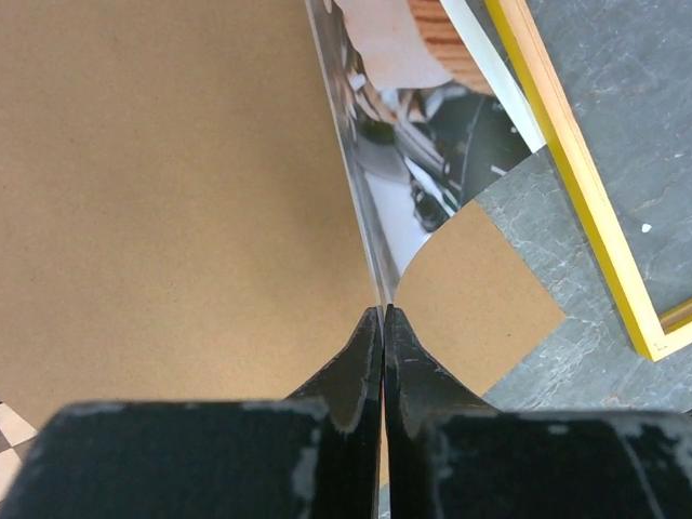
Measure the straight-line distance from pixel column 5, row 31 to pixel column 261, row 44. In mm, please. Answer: Estimated: 141 millimetres.
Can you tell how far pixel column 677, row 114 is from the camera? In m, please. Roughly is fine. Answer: Around 0.30 metres.
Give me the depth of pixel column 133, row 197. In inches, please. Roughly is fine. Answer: Depth: 12 inches.
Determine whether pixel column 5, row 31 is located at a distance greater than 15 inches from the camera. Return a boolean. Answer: False
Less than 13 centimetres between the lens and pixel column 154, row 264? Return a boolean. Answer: False
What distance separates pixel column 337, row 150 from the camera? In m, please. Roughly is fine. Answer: 0.30 metres from the camera.
